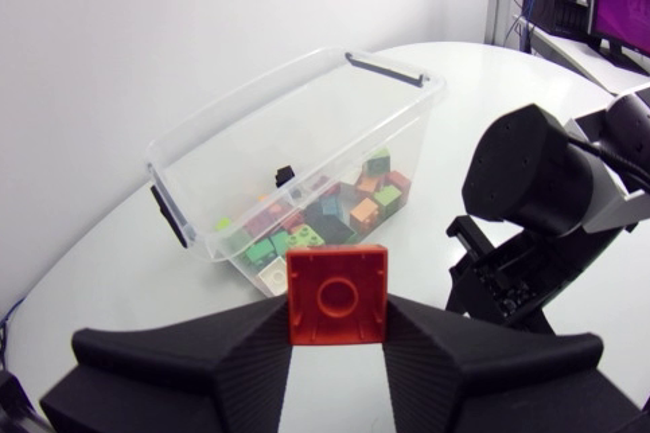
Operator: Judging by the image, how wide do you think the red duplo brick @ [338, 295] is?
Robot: 3.2 centimeters
